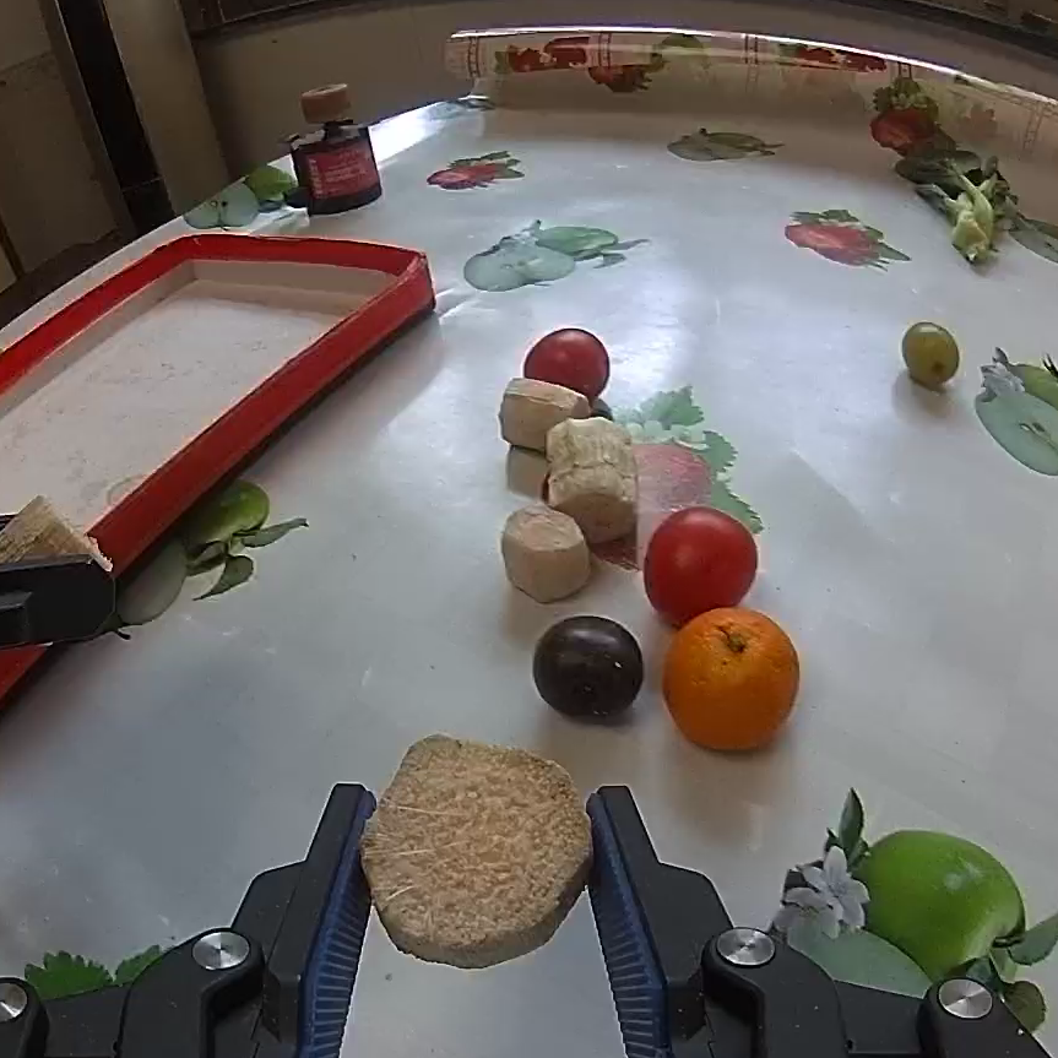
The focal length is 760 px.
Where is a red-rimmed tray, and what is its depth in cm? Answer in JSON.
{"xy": [343, 291], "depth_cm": 37.0}
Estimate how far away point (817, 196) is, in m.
0.408
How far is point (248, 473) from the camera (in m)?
0.285
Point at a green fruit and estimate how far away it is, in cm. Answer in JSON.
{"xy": [943, 905], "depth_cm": 14.7}
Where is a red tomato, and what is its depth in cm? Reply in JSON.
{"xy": [698, 551], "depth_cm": 19.5}
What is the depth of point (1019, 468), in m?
0.232
